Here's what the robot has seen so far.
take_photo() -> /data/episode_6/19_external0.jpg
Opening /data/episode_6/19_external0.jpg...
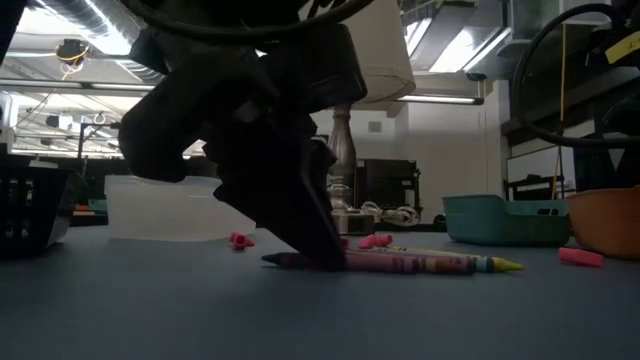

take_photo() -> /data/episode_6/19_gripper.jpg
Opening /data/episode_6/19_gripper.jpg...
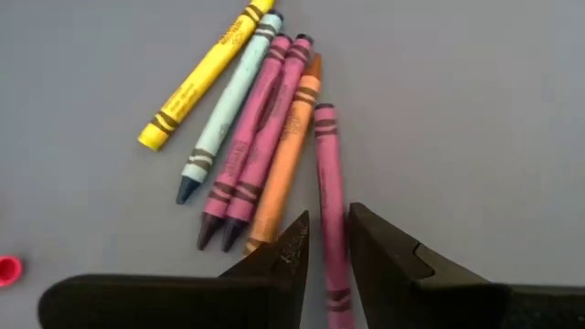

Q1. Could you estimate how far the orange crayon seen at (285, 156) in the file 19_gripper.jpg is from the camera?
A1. Looks like 10.8 cm.

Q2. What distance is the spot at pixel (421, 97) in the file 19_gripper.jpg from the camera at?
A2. Depth: 12.2 cm.

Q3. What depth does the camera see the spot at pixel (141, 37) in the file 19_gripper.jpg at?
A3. Approximately 13.4 cm.

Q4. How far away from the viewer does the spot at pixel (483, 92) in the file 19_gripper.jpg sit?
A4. 12.1 cm, roughly.

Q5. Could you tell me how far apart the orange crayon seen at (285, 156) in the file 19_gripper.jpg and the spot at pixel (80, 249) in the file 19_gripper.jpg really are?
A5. Roughly 8.4 cm.

